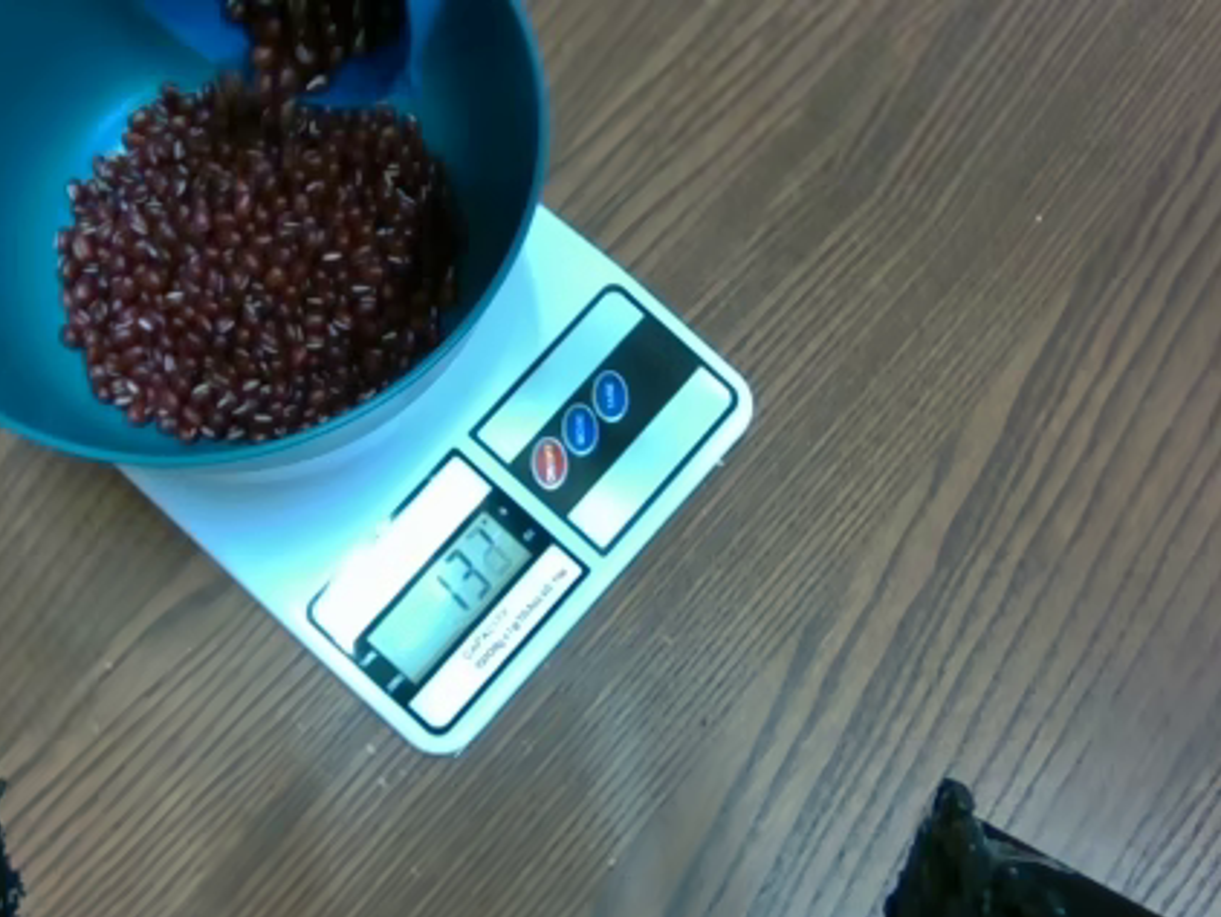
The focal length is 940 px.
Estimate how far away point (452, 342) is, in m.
0.206
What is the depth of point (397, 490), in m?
0.284
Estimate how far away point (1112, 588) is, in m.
0.295
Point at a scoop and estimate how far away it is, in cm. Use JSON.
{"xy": [374, 76], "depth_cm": 28.3}
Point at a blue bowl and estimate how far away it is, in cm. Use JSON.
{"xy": [1, 88], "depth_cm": 25.7}
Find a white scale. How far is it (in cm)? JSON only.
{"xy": [426, 545], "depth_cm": 28.2}
